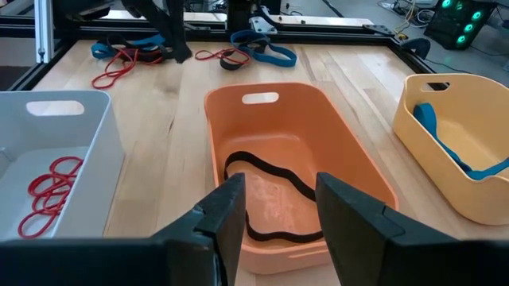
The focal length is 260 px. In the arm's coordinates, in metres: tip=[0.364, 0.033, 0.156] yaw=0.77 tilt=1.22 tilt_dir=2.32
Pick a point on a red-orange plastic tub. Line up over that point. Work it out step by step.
Red-orange plastic tub: pixel (292, 130)
Going straight down, the gripper lands: below the picture
Gap right in the picture ~ 0.049 m
Gap up in the picture ~ 0.210 m
Picture right, in the arm's axes = (cos(yaw), sin(yaw)) = (cos(0.77), sin(0.77)) = (0.718, 0.696)
Picture up, in the arm's axes = (-sin(yaw), cos(yaw)) = (-0.696, 0.718)
Move = gap right * picture right + gap up * picture up = 0.049 * (0.718, 0.696) + 0.210 * (-0.696, 0.718) = (-0.111, 0.185) m
Target = tip + move = (0.364, 0.033) + (-0.111, 0.185) = (0.253, 0.218) m
Distance to move = sqrt((-0.111)**2 + 0.185**2) = 0.216 m
Already lined up (within 0.02 m)? 0.216 >= 0.02, so no
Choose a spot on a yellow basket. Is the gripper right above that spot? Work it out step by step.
Yellow basket: pixel (471, 106)
Going straight down, the gripper lands: below the picture
Gap right in the picture ~ 0.319 m
Gap up in the picture ~ 0.253 m
Picture right, in the arm's axes = (cos(yaw), sin(yaw)) = (cos(0.77), sin(0.77)) = (0.718, 0.696)
Picture up, in the arm's axes = (-sin(yaw), cos(yaw)) = (-0.696, 0.718)
Move = gap right * picture right + gap up * picture up = 0.319 * (0.718, 0.696) + 0.253 * (-0.696, 0.718) = (0.053, 0.404) m
Target = tip + move = (0.364, 0.033) + (0.053, 0.404) = (0.417, 0.437) m
Distance to move = sqrt(0.053**2 + 0.404**2) = 0.407 m
Lined up (within 0.02 m)? 0.407 >= 0.02, so no
